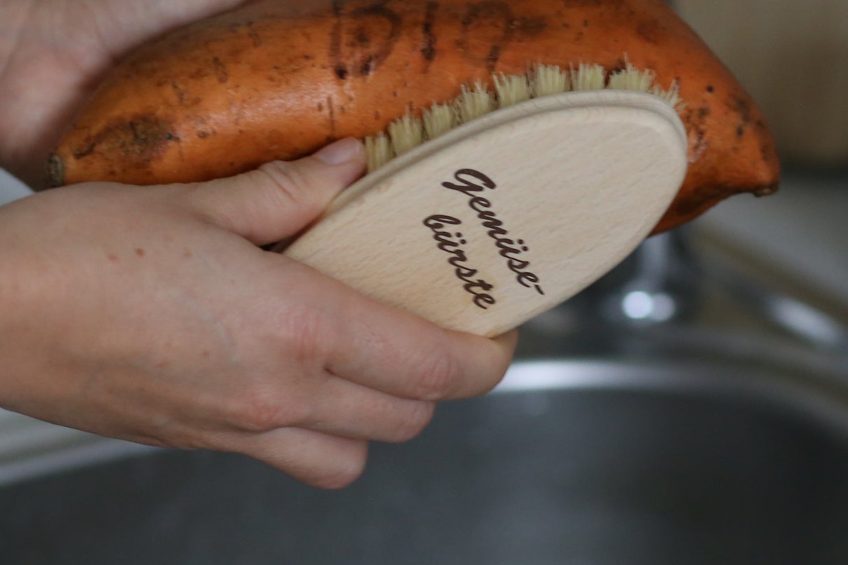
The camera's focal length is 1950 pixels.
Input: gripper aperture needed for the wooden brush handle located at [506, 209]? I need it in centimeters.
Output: approximately 5.6 cm
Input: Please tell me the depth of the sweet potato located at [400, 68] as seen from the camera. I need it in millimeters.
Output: approximately 570 mm
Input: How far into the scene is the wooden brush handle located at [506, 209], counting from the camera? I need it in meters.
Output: approximately 0.537 m
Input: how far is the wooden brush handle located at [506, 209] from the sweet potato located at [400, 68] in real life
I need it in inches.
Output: approximately 2.3 in
